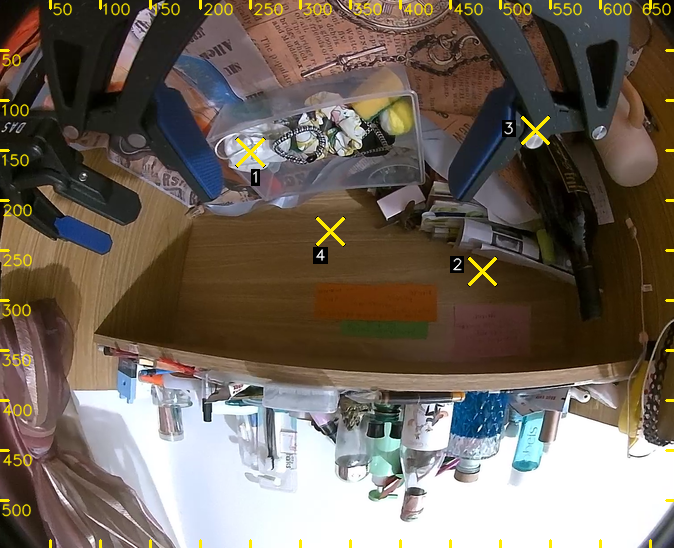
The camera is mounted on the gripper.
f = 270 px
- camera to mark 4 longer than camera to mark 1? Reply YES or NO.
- YES.
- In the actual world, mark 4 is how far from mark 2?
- 11.2 in.
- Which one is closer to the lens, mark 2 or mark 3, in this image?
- Mark 3.
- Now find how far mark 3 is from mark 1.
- 12.2 in.
